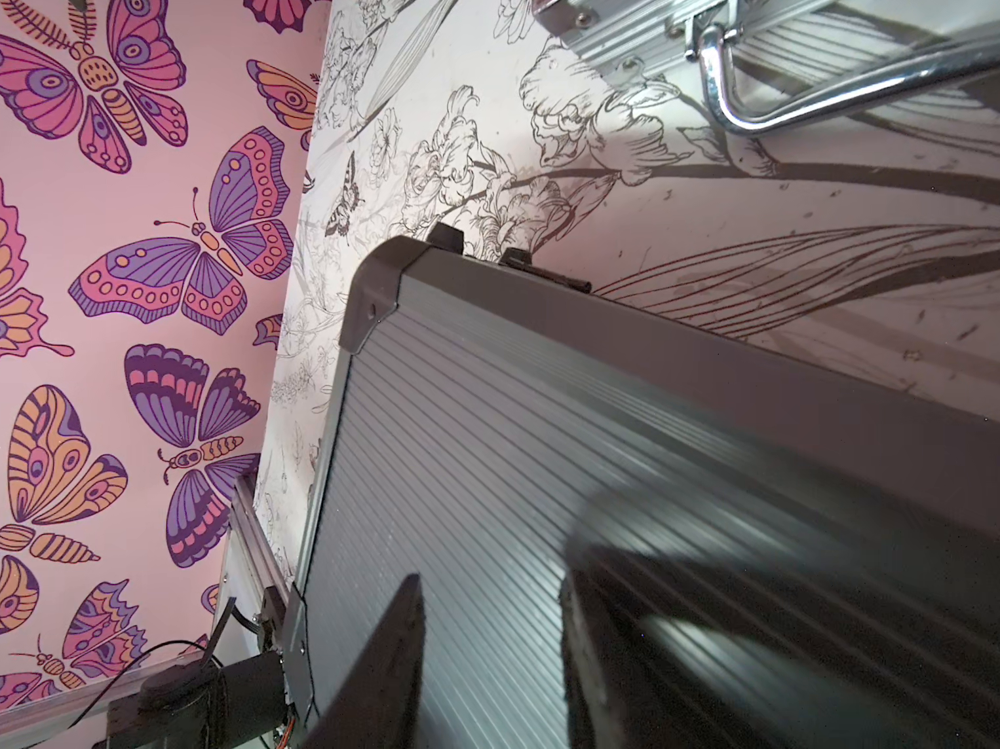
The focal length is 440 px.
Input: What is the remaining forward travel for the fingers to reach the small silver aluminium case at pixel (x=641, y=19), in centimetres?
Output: Approximately 13.7 centimetres.
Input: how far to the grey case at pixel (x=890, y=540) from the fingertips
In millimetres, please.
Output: My estimate: 69 millimetres.
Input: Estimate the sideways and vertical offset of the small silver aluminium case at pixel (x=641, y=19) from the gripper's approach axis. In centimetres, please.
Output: Move the gripper 5.4 centimetres right and 11.7 centimetres up.
